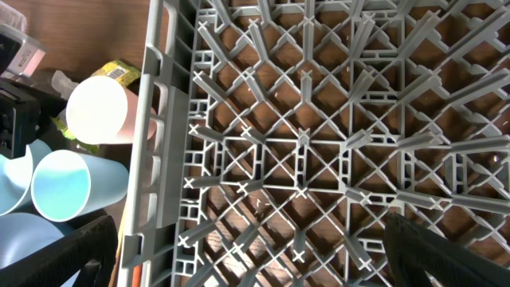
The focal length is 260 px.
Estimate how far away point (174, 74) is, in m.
0.31
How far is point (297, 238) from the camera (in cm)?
27.5
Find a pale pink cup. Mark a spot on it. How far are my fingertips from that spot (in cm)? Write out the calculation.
Where the fingertips would meet: at (251, 237), depth: about 9.5 cm
Pale pink cup: at (103, 103), depth: about 28.3 cm
Forward = object depth - fingertip depth = 28.3 - 9.5 = 18.8 cm
Right of the fingertips: about -16.3 cm
Down from the fingertips: about -7.8 cm
Distance = sqrt(forward^2 + right^2 + down^2) = sqrt(18.8^2 + (-16.3)^2 + (-7.8)^2) = 26.1 cm
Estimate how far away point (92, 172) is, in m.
0.28
